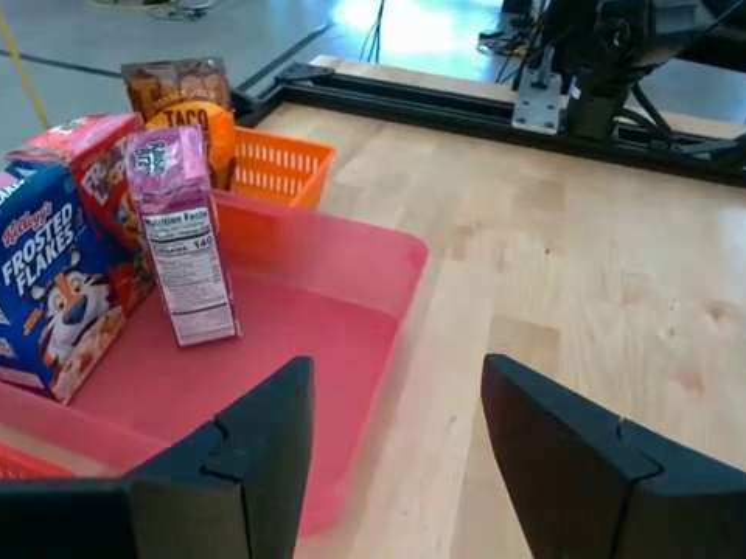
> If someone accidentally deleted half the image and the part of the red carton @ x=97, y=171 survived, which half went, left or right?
right
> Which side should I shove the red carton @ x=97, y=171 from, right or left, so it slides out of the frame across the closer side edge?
right
